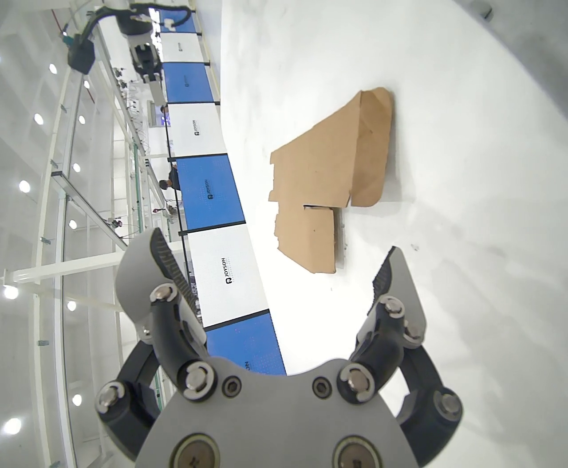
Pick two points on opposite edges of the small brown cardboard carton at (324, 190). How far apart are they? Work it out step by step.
Actual span ≈ 15.4 cm
Opposite edges: (316, 272), (333, 113)
Span in the image = √((333 − 316)² + (272 − 113)²) = 160 px
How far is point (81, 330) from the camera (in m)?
3.96
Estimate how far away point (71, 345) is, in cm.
365.6
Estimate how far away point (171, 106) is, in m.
3.79
